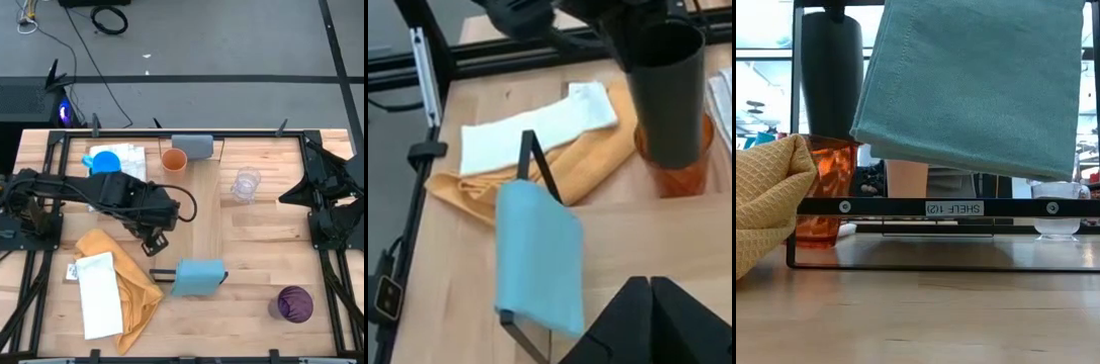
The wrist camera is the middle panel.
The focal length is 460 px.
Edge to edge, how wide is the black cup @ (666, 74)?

around 6.6cm

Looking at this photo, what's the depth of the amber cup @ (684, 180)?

around 54.3cm

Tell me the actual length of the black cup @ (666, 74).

around 14.8cm

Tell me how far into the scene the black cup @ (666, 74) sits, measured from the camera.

around 39.2cm

